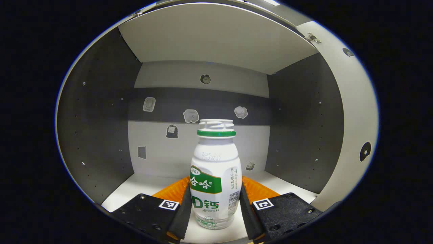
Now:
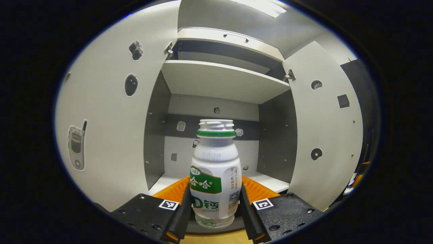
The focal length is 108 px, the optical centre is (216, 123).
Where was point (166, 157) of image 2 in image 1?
[132, 152]
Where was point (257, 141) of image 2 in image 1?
[267, 128]
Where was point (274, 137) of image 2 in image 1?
[296, 121]
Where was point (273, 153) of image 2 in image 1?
[293, 146]
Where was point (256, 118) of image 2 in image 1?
[266, 94]
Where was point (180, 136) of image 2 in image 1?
[149, 120]
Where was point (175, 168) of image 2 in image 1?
[144, 169]
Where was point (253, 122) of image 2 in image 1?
[261, 99]
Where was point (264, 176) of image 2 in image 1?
[278, 180]
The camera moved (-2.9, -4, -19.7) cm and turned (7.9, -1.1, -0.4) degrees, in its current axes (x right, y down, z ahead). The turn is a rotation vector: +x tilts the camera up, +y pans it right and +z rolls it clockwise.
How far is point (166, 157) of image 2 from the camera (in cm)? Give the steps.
Same point in image 1: (132, 152)
Lens distortion: too large to triangulate
Depth ≈ 44.4 cm
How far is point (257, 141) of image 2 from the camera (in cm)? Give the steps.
Same point in image 1: (267, 128)
Lens distortion: too large to triangulate
Depth ≈ 55.9 cm
